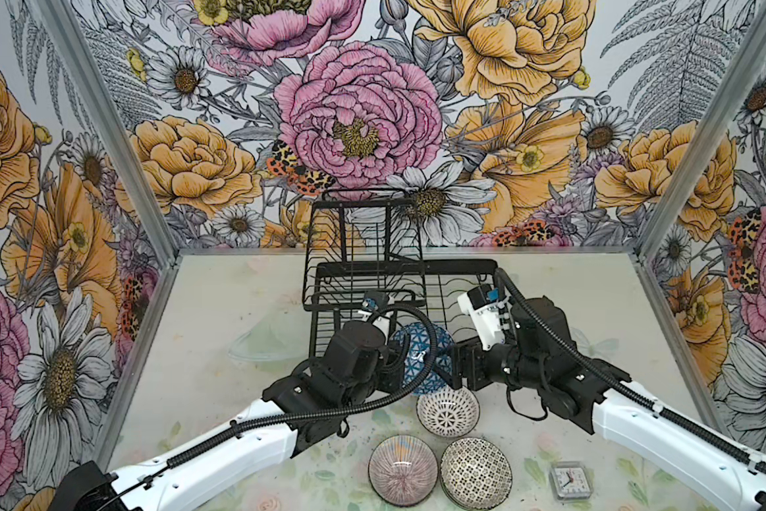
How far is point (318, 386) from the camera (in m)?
0.623
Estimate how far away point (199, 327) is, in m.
1.102
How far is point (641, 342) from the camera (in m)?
1.075
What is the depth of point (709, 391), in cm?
104.4
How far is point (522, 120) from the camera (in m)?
1.017
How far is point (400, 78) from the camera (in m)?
0.951
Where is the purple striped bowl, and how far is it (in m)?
(403, 470), 0.867 m
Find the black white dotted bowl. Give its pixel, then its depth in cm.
(476, 475), 85.8 cm
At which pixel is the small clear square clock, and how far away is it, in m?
(570, 481), 0.858 m
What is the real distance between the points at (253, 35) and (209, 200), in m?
0.403
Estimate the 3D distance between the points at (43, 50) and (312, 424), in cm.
77.4
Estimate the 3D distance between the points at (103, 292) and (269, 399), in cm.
61.7
